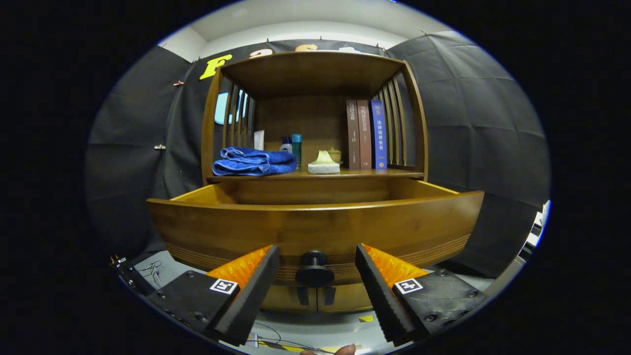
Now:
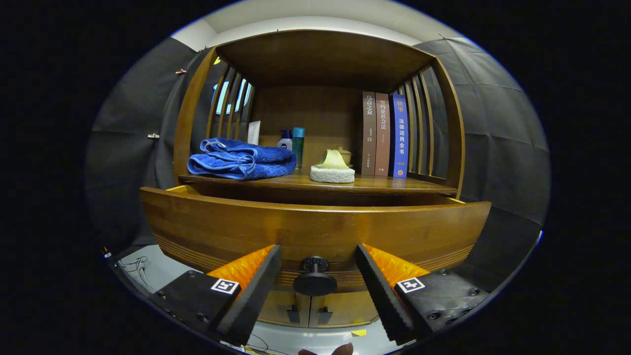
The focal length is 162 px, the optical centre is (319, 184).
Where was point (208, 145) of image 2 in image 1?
[227, 152]
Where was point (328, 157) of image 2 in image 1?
[319, 156]
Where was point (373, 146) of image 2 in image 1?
[357, 145]
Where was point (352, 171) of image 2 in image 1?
[337, 165]
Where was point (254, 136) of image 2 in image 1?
[260, 144]
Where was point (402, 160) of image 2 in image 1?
[381, 154]
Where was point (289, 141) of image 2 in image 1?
[289, 145]
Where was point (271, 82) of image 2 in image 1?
[269, 95]
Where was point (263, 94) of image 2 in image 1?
[263, 106]
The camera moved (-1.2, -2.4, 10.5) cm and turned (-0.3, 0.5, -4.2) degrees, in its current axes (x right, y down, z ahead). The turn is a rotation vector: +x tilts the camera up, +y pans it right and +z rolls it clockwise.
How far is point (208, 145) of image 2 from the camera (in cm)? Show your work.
Match in image 1: (227, 152)
Lens distortion: too large to triangulate
Depth by eye ~ 25.8 cm
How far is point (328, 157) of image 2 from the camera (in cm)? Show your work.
Match in image 1: (319, 156)
Lens distortion: small
With the camera's turn undone = (319, 156) rotated by (0.3, -0.5, 4.2) degrees = (320, 155)
Parallax in x = 320 - 328 = -8 px, too small to triangulate
Depth by eye ~ 26.2 cm
